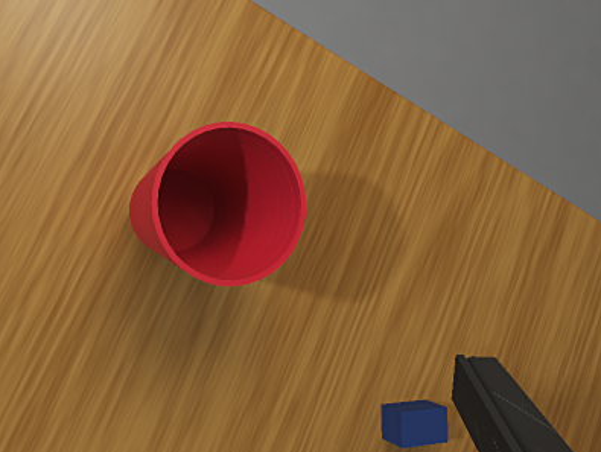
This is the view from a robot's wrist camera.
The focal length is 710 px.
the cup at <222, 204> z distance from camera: 18 inches.
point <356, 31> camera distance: 51 inches.
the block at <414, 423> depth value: 20 inches.
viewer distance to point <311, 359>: 20 inches.
